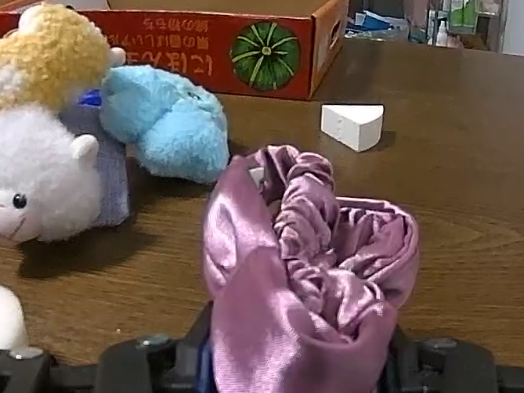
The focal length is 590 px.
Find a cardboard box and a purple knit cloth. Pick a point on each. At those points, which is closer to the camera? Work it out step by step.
Cardboard box: pixel (271, 39), depth ≈ 45.7 cm
Purple knit cloth: pixel (310, 276), depth ≈ 11.5 cm
Comparison: 11.5 < 45.7
Answer: purple knit cloth
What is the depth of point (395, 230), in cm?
15.2
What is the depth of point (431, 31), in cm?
218.1
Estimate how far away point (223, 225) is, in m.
0.140
